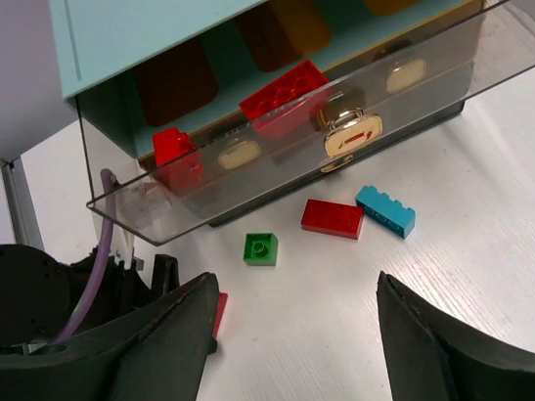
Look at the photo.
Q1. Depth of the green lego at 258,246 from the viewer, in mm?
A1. roughly 431 millimetres

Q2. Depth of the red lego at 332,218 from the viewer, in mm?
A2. roughly 422 millimetres

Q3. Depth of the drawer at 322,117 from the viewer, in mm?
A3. roughly 235 millimetres

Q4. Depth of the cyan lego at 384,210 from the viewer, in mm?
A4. roughly 399 millimetres

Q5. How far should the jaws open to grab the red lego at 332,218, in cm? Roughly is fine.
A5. roughly 4 centimetres

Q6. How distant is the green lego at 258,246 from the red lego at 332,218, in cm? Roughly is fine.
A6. roughly 9 centimetres

